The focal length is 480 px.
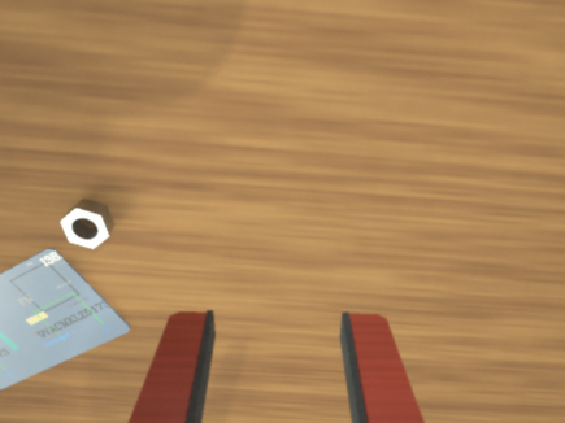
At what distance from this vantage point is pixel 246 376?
0.24 meters

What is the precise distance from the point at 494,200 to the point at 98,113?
6.02 inches

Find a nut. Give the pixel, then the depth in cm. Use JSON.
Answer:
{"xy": [85, 231], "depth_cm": 19.0}

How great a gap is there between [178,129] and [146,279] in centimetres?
7.2

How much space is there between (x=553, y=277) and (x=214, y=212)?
14.8cm

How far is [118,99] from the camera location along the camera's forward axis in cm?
16.6

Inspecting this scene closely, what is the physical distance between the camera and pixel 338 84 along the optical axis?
0.17 metres

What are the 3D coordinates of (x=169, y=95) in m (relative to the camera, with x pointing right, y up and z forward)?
(-0.039, 0.041, 0.166)

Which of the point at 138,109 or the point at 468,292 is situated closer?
the point at 138,109

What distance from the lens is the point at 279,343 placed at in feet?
0.75

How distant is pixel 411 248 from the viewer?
0.20 m

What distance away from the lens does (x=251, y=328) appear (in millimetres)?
223

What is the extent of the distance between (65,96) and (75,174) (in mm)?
30

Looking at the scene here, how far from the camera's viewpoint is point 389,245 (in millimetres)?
199

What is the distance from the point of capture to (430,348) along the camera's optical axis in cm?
23.0

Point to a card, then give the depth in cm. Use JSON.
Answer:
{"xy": [27, 321], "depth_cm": 21.8}

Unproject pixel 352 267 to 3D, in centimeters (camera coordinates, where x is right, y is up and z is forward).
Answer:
(3.0, -2.4, 20.5)

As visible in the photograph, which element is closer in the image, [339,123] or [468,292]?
[339,123]
